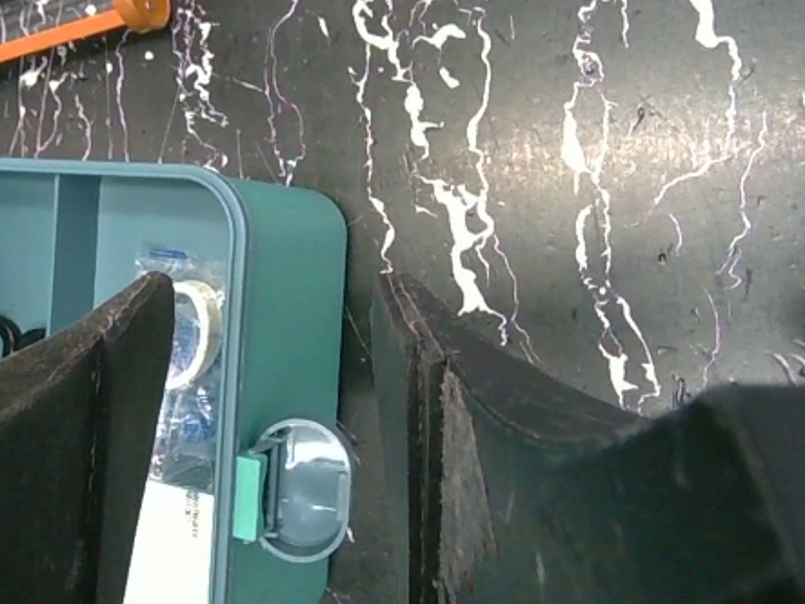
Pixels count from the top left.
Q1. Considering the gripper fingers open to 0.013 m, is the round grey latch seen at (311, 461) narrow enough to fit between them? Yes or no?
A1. no

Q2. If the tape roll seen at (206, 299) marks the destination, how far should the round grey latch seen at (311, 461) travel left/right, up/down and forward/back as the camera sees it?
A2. left 0.037 m, up 0.055 m, forward 0.006 m

